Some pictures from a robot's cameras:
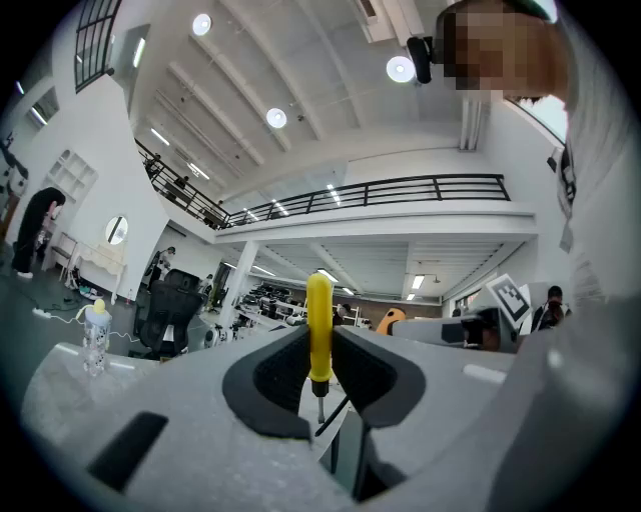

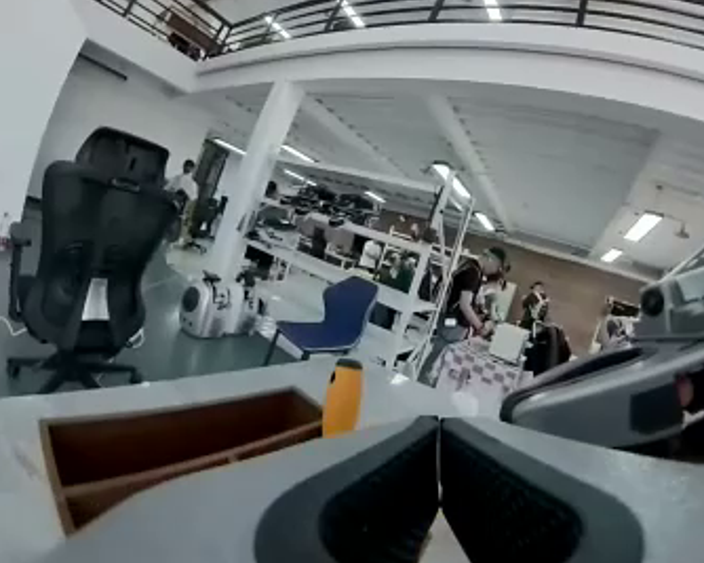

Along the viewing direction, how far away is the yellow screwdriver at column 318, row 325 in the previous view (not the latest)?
Around 0.10 meters
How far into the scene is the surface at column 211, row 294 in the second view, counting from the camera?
Around 2.42 meters
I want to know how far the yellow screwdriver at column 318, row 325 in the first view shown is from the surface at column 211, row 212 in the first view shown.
Around 6.64 meters
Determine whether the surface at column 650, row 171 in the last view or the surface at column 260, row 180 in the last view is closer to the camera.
The surface at column 650, row 171 in the last view
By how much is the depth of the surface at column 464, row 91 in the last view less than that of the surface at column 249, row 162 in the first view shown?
3.60 meters
